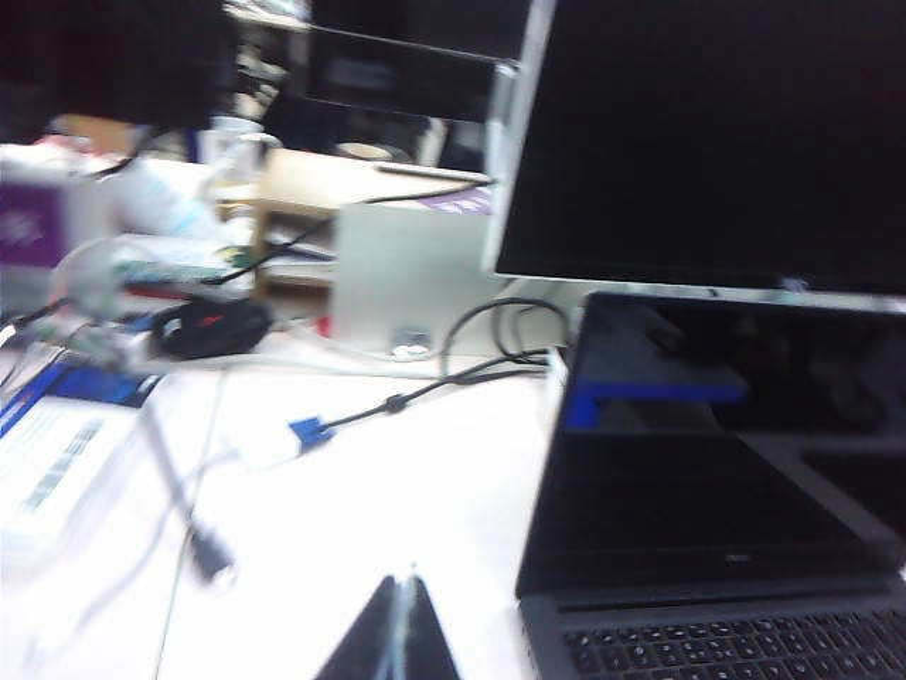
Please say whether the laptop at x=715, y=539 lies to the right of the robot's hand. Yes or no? Yes
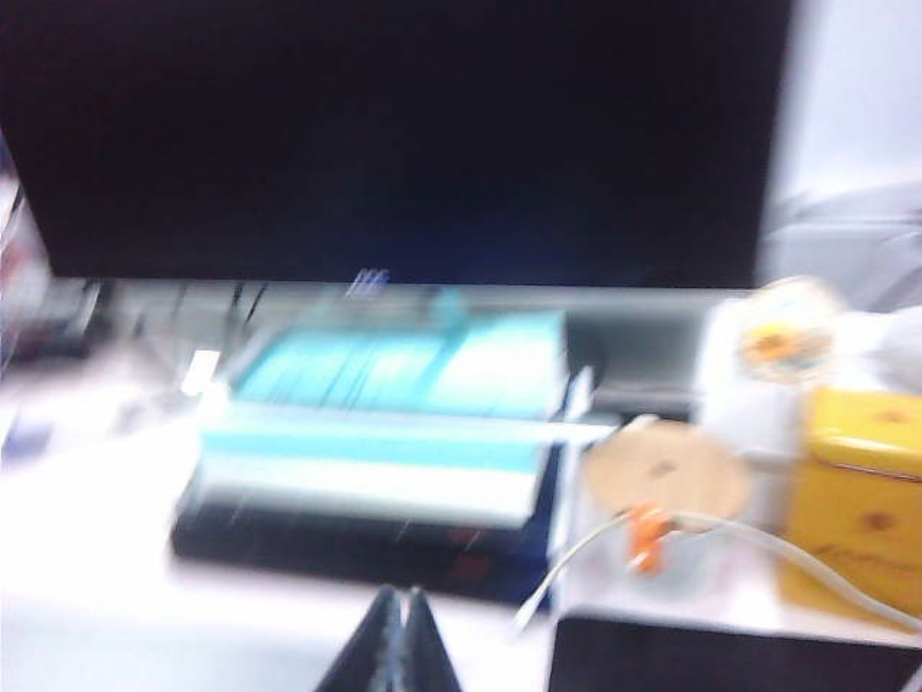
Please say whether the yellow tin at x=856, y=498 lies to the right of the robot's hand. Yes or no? Yes
